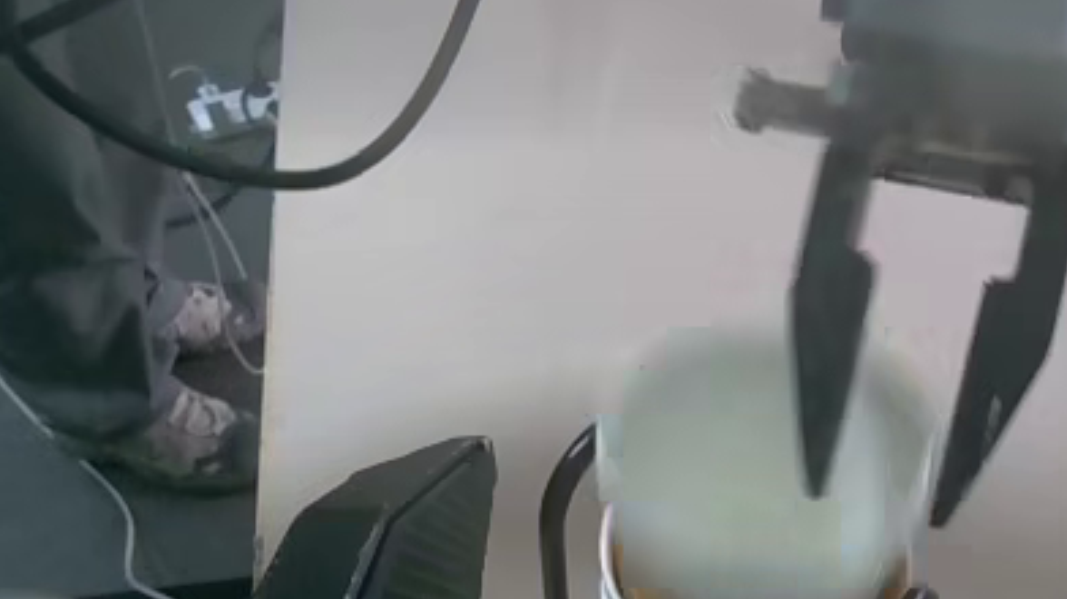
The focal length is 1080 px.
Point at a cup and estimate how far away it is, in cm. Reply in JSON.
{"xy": [755, 575], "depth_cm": 20.1}
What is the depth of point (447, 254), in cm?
45.0
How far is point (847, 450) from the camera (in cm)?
20.9
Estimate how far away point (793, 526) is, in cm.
20.4
